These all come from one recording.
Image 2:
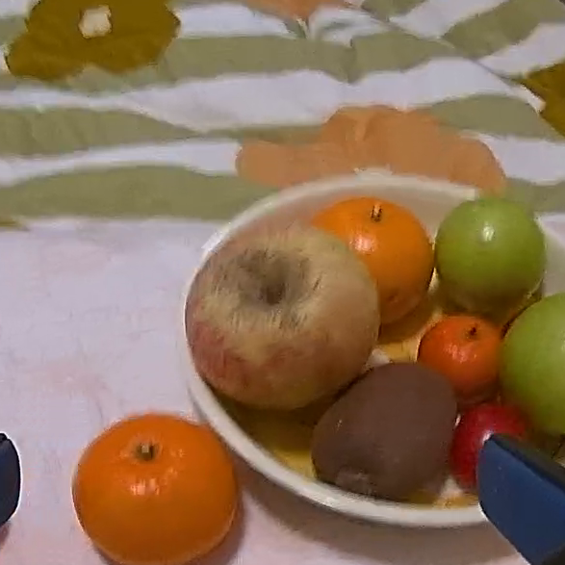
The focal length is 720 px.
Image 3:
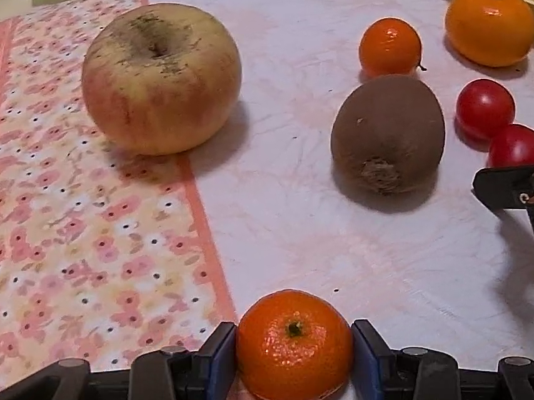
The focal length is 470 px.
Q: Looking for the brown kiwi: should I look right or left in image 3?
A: Right
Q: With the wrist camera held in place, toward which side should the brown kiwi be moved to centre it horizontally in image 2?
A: Left
